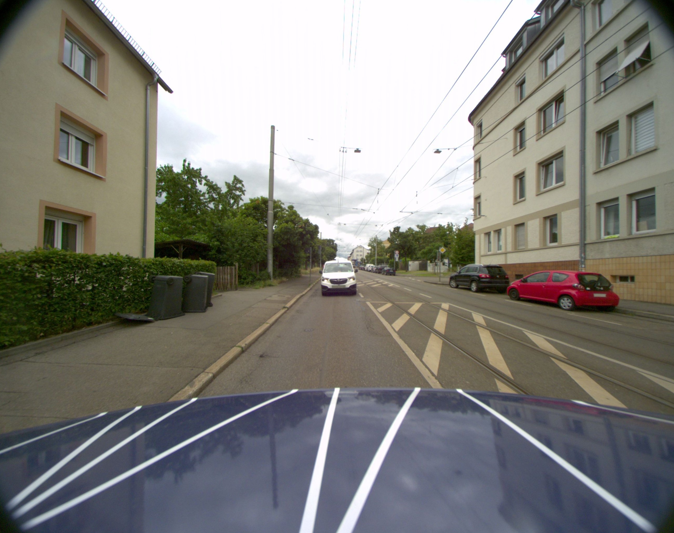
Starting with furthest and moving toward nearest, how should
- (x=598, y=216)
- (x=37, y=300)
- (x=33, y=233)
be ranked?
(x=598, y=216)
(x=33, y=233)
(x=37, y=300)

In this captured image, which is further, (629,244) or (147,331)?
(629,244)

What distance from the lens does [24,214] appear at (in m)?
5.66

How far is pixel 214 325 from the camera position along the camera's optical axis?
233 inches

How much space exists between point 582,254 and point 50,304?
18.3 meters

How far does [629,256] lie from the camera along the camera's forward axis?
9.69 m

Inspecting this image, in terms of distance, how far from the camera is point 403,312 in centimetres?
851

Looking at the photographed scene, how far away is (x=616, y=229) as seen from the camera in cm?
1114

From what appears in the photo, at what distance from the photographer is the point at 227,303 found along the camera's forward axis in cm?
879

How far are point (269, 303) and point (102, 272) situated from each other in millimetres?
5206

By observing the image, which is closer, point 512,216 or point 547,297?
point 547,297

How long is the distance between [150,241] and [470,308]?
42.5 feet

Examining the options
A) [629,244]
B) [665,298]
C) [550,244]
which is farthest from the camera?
[550,244]

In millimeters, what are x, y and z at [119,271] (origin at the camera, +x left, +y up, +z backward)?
(4631, -99, -5070)

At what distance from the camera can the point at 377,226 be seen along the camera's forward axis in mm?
43785

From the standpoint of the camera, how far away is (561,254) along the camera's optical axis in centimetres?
1266

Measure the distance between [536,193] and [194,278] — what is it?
60.7 feet

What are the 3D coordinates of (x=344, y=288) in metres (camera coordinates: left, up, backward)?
(-0.36, -1.10, -11.85)

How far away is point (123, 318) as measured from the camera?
5.31m

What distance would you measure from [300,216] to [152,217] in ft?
30.5

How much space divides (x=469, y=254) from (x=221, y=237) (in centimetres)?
4137

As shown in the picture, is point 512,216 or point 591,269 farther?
point 512,216

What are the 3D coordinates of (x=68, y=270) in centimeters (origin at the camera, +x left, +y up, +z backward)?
(456, -6, -404)
